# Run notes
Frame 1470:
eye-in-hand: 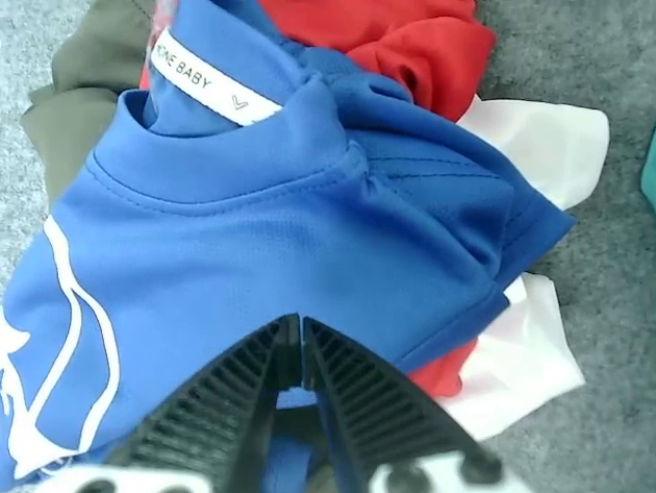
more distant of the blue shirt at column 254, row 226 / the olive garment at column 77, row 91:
olive garment
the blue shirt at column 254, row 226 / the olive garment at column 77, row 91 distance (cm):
10.8
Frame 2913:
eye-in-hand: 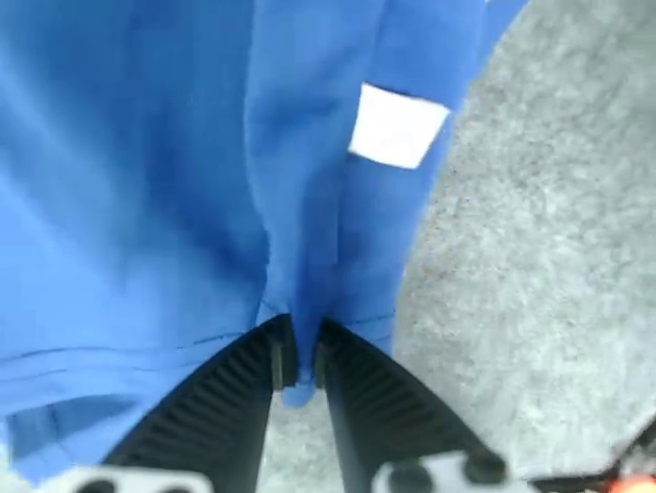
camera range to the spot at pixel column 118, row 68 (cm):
10.8
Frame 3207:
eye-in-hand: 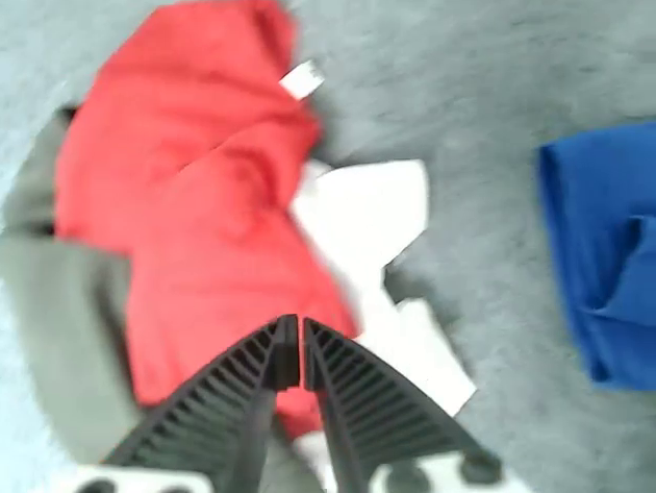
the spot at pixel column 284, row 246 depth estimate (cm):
20.4
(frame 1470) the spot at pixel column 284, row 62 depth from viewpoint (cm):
12.6
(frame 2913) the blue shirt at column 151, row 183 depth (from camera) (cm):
12.0
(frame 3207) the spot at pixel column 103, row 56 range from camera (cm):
28.5
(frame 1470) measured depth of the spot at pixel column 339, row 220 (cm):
13.5
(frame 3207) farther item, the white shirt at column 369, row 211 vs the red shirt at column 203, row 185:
white shirt
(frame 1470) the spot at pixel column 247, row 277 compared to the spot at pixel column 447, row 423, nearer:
spot at pixel column 447, row 423
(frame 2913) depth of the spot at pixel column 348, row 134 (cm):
11.8
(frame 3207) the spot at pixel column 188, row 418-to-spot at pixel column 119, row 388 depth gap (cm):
12.6
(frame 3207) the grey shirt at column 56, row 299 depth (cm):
23.1
